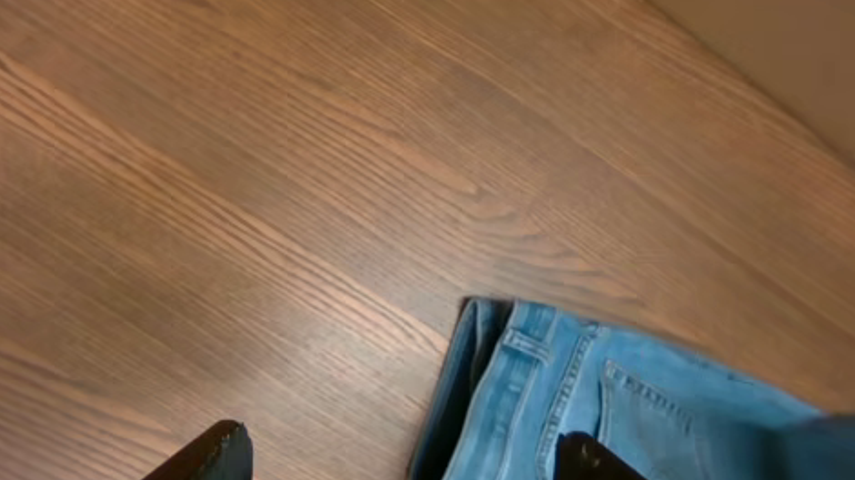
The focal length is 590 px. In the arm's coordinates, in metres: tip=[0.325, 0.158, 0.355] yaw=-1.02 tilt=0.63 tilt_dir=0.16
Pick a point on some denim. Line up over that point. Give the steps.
Denim: pixel (552, 375)
Going straight down, the gripper lands at: (273, 344)
Error right in the picture ≈ 0.208 m
Error up in the picture ≈ -0.023 m
Picture right, in the arm's axes = (cos(yaw), sin(yaw)) = (cos(-1.02), sin(-1.02)) = (0.523, -0.852)
Picture up, in the arm's axes = (-sin(yaw), cos(yaw)) = (0.852, 0.523)
Move = error right · picture right + error up · picture up = 0.208 · (0.523, -0.852) + (-0.023) · (0.852, 0.523) = (0.089, -0.189) m
Goal = tip + move = (0.325, 0.158) + (0.089, -0.189) = (0.414, -0.031) m
Distance to move = √(0.089² + (-0.189)²) = 0.209 m
Lined up already (within 0.02 m)? 0.209 ≥ 0.02, so no
